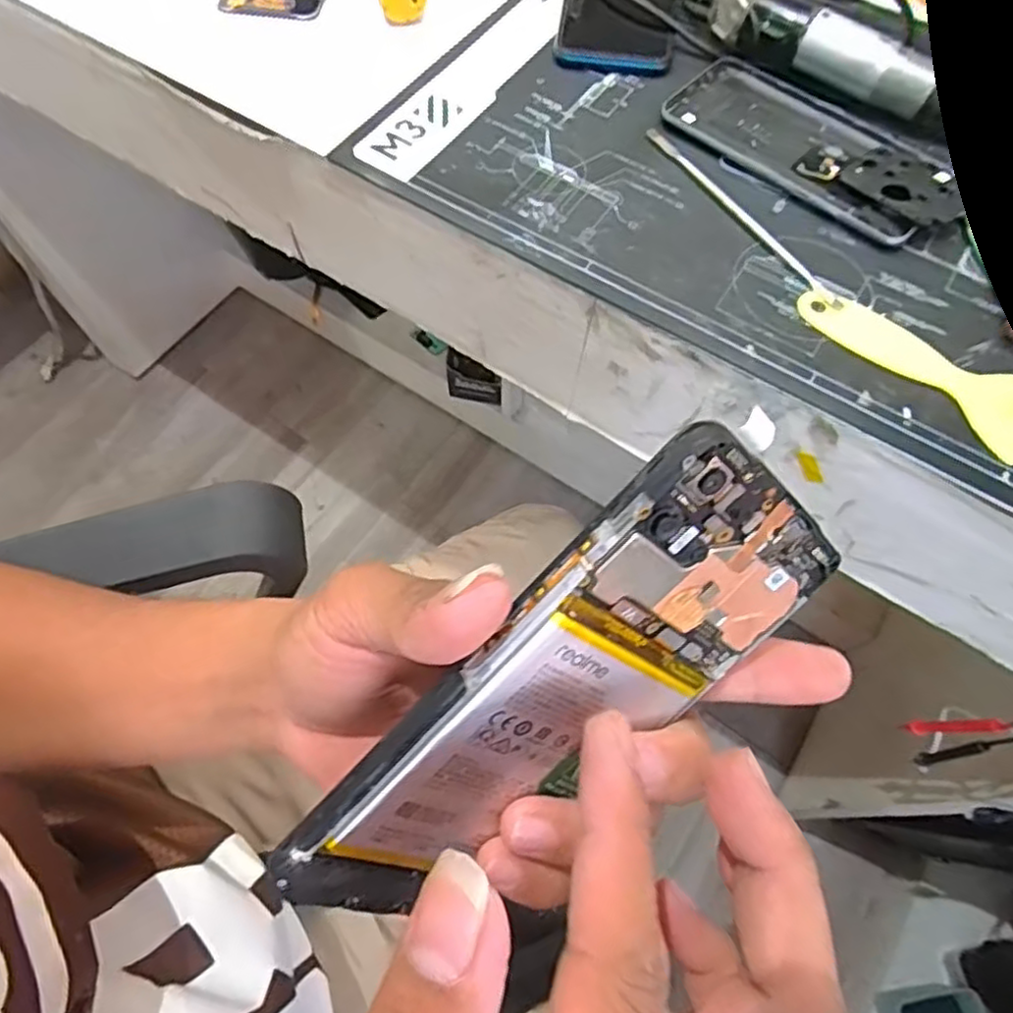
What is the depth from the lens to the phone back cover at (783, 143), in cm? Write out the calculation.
Edges: (673, 93), (916, 229)
Real span parallel to the image plane ~ 16.6 cm
Apparent span = sqrt((916 - 673)**2 + (229 - 93)**2) = 278 px
Focal length ~ 680 px
Distance = focal length * real span / apparent span = 680 * 16.6 / 278 = 40.6 cm
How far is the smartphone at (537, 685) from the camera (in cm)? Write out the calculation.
Edges: (748, 450), (295, 904)
Real span parallel to the image plane ~ 16.5 cm
Apparent span = sqrt((748 - 295)**2 + (904 - 450)**2) = 641 px
Distance = focal length * real span / apparent span = 680 * 16.5 / 641 = 17.5 cm
